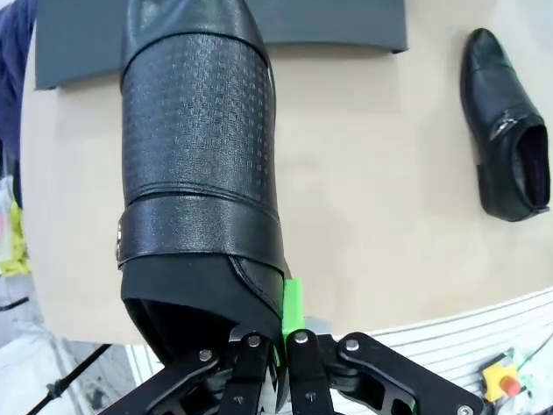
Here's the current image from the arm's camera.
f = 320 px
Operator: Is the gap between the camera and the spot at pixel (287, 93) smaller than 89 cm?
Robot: Yes
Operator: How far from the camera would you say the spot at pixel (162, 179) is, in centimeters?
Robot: 10.9 cm
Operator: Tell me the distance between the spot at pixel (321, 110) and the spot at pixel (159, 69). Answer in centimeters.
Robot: 28.1 cm
